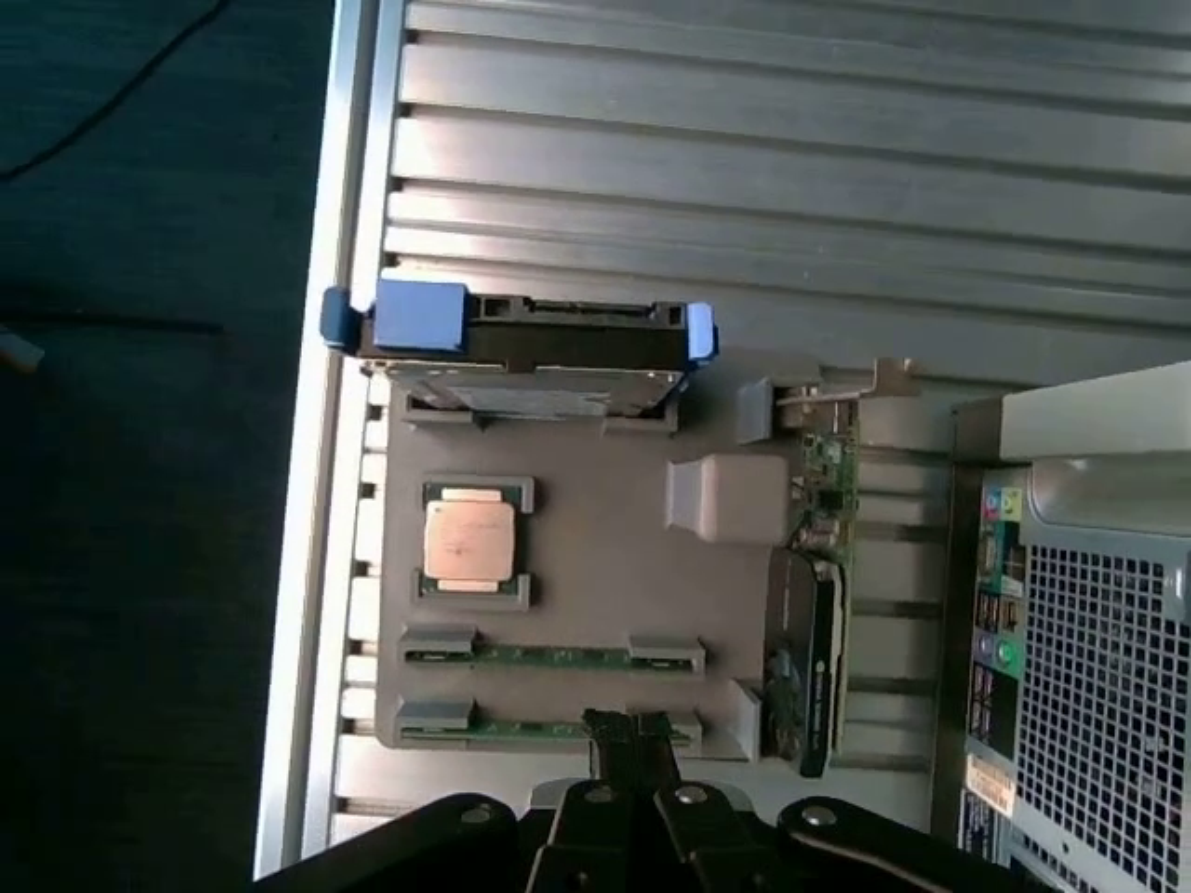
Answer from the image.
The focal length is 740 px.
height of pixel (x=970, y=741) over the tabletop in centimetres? approx. 2.4 centimeters
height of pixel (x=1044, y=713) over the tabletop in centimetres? approx. 7.4 centimeters
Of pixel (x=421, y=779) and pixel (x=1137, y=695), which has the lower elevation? pixel (x=421, y=779)
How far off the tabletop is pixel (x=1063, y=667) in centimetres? approx. 8.8 centimeters
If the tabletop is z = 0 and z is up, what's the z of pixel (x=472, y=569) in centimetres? approx. 2.5 centimeters
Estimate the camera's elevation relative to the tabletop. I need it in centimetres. approx. 37.9 centimeters
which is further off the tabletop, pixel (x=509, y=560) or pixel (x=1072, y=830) pixel (x=1072, y=830)
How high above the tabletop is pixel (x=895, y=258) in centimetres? approx. 0.0 centimeters
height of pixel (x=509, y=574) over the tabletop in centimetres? approx. 2.5 centimeters
